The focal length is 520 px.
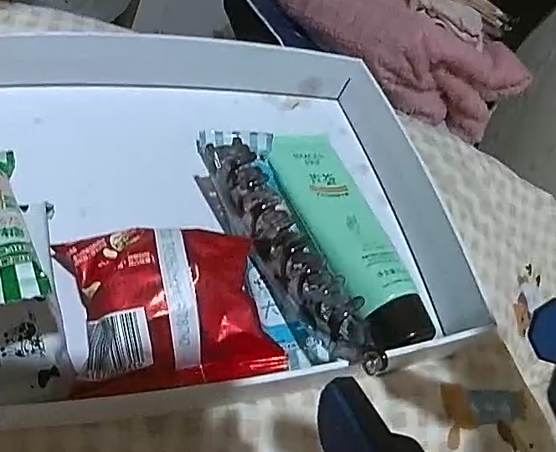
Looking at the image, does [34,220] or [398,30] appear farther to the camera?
[398,30]

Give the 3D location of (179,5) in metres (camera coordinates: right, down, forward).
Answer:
(-0.228, -0.566, 1.216)

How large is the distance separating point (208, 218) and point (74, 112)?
0.095 metres

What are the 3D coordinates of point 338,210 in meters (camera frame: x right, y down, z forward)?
(0.032, -0.008, 0.272)

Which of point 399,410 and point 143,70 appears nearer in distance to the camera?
point 399,410

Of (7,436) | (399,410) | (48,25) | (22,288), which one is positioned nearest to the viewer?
(22,288)

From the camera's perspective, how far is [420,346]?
0.218 m

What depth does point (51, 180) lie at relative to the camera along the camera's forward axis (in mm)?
232

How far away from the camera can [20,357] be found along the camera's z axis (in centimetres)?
16.5

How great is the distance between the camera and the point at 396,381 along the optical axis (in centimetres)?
23.9

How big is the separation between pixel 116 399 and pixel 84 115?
0.548 feet

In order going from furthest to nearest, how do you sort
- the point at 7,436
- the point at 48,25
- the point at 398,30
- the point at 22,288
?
1. the point at 398,30
2. the point at 48,25
3. the point at 7,436
4. the point at 22,288

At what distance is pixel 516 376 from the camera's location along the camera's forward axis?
0.879 ft

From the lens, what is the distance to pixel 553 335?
0.138 metres

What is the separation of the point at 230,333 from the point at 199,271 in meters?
0.026

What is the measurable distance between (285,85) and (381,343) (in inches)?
7.11

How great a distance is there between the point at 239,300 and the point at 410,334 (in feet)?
0.290

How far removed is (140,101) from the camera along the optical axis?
0.283m

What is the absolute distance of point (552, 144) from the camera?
850 millimetres

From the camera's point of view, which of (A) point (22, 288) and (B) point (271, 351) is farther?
(B) point (271, 351)

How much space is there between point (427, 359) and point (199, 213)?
137 mm

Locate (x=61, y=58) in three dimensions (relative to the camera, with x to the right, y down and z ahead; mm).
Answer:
(-114, -94, 253)

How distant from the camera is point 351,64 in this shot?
33.2 centimetres
